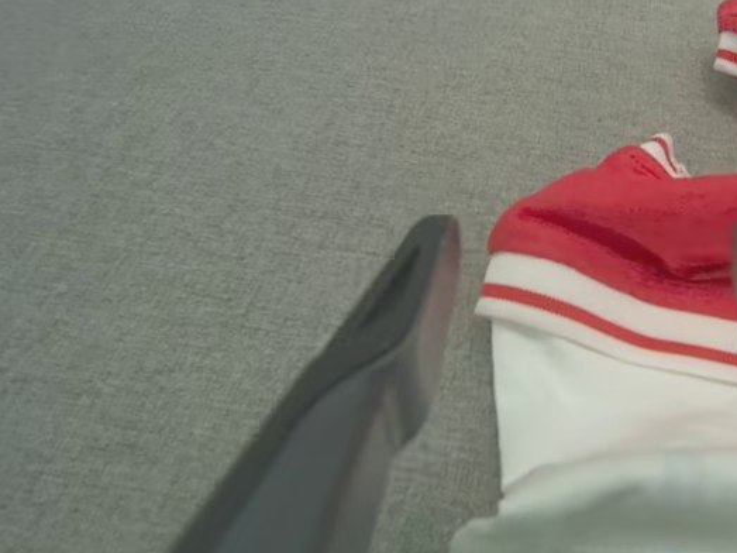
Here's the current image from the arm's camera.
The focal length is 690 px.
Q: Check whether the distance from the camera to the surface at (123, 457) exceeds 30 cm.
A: No.
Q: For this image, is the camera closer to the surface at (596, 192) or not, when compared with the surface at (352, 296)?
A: Yes.
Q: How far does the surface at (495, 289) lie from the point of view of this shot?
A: The surface at (495, 289) sits about 16.6 cm away.
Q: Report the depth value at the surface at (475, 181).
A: I'd estimate 21.5 cm.
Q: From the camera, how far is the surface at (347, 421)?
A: It's 7.8 cm away.
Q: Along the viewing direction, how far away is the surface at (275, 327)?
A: Approximately 19.2 cm.
